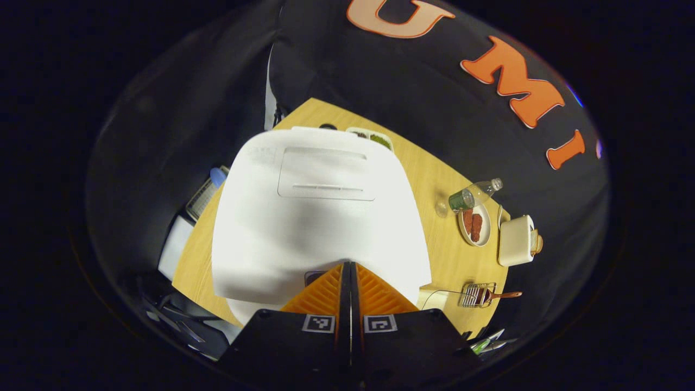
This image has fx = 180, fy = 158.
Q: If I drew a straight line from the wooden table at <440, 174> to the rice cooker at <317, 217>, how long would it be in cm? Spell it out.
A: fifty-four centimetres
Q: Please estimate how far the spot at <282, 207> lies from the spot at <264, 88>. Give it in cm. Spell it out.
A: ninety-three centimetres
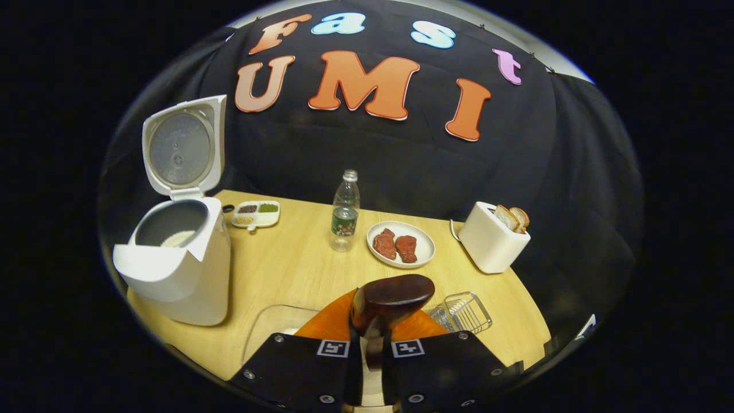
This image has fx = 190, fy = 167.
Q: If I drew a straight line from the spot at <335, 233> to the glossy dark wooden spoon at <391, 297>, how long would it be in cm? Spell it out.
A: thirty-eight centimetres
Q: Please estimate how far the spot at <347, 86> lies from the spot at <459, 186>. Give it in cm. Spell it out.
A: sixty-five centimetres
